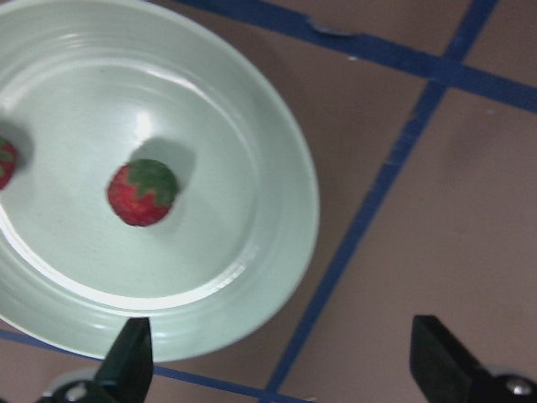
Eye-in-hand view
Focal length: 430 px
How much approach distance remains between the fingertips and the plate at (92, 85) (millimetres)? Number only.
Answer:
49
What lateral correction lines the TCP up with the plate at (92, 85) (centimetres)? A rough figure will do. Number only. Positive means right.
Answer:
-8
